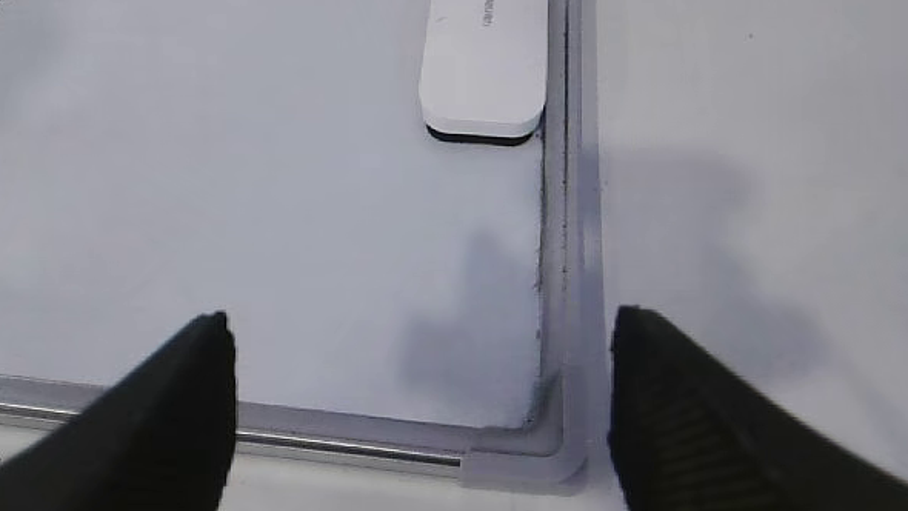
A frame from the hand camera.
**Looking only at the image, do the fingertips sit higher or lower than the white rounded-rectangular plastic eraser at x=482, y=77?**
Lower.

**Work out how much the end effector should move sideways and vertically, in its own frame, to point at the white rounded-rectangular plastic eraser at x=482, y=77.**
Right: 1.4 in, down: 1.1 in.

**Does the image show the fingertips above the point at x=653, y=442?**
Yes.

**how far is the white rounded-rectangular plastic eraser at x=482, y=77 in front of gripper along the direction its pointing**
10.5 in.

